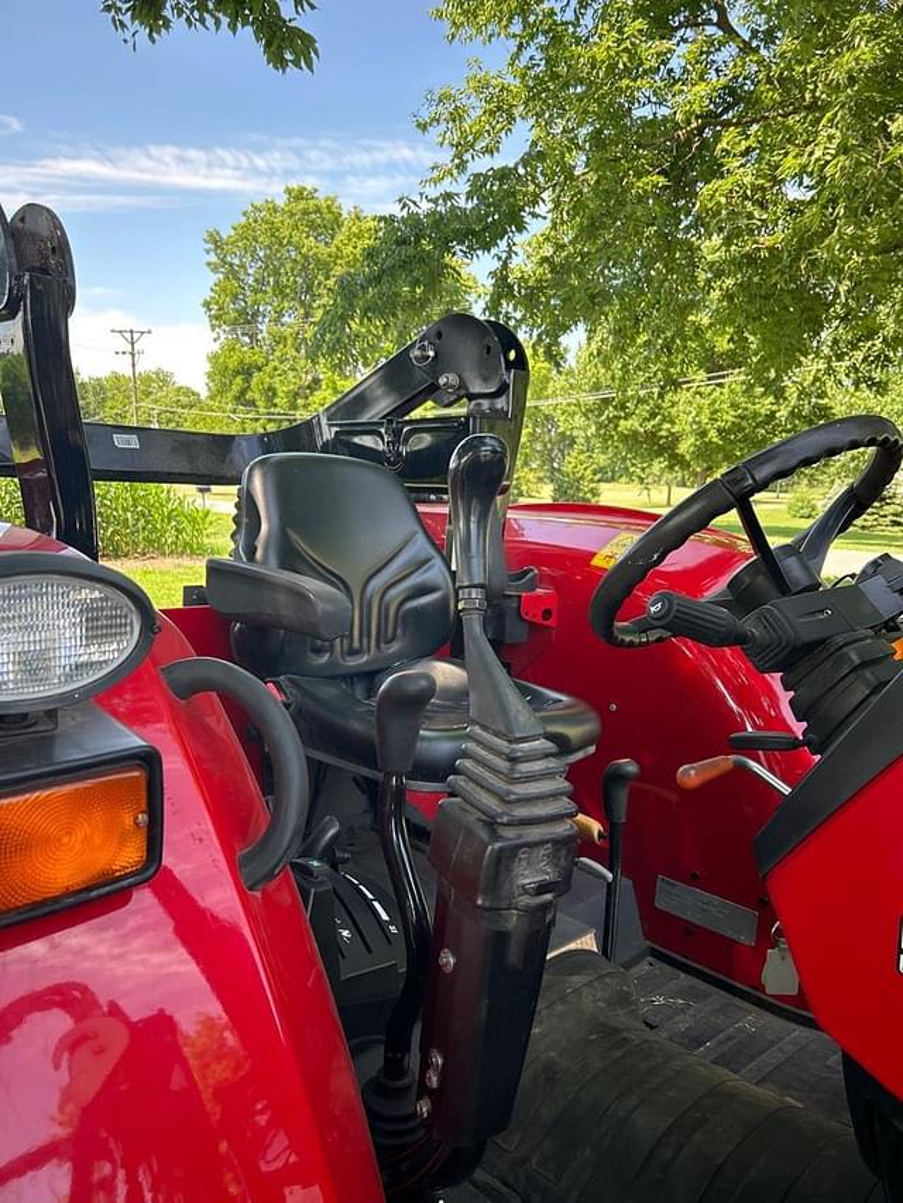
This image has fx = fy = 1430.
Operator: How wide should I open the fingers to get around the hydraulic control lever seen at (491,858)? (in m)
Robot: It measures about 0.14 m.
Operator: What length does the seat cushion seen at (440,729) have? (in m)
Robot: Somewhere around 0.51 m.
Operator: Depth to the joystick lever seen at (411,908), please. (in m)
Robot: About 1.75 m.
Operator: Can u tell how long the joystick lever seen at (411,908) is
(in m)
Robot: Roughly 0.55 m.
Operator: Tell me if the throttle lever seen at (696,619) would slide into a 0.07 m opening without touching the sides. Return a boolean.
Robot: True
